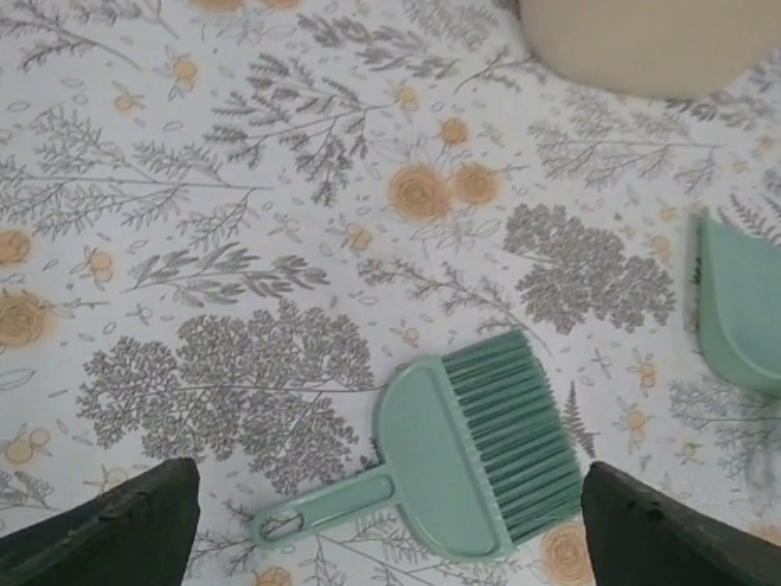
After going 20 centimeters forward, am I still short of the brush handle located at (344, 504)? Yes or no?

no

Do you need to move left to be aligned with the brush handle located at (344, 504)? Yes or no?

yes

